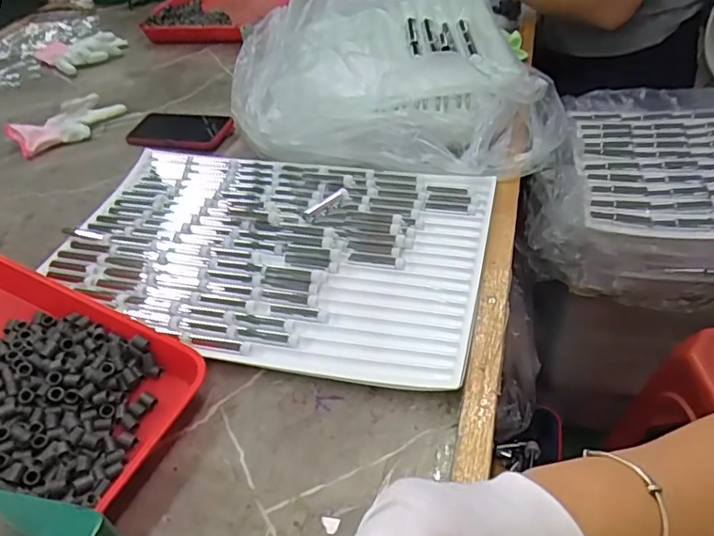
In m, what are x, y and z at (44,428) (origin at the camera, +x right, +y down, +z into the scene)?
(-0.267, 0.137, 0.485)

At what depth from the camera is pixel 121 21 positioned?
1.394 m

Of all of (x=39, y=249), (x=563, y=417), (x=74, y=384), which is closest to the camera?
(x=74, y=384)

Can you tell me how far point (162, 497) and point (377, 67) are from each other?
0.629 meters

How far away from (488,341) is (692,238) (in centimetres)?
41.8

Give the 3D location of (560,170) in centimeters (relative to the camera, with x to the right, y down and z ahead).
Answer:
(31.3, -14.9, 84.3)

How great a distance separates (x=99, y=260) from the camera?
2.133 ft

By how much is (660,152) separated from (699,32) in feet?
1.402

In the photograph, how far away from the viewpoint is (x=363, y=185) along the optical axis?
70.9cm

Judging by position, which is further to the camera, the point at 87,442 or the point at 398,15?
the point at 398,15

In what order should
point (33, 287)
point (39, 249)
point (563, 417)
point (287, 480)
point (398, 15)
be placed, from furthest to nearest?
point (563, 417), point (398, 15), point (39, 249), point (33, 287), point (287, 480)

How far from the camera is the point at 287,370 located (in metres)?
0.515

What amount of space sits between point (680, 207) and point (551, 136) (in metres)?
0.213

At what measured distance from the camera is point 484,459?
1.399 ft

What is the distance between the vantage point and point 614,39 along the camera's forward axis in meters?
1.002

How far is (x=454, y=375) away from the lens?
481 mm

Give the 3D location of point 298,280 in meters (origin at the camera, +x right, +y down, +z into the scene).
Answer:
(-0.061, 0.013, 0.586)

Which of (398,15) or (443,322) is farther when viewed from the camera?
(398,15)

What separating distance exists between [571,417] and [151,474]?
87.6 centimetres

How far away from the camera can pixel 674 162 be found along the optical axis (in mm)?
822

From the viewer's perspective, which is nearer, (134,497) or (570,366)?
(134,497)

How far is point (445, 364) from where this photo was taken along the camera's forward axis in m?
0.494

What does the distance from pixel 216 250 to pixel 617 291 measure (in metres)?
0.582
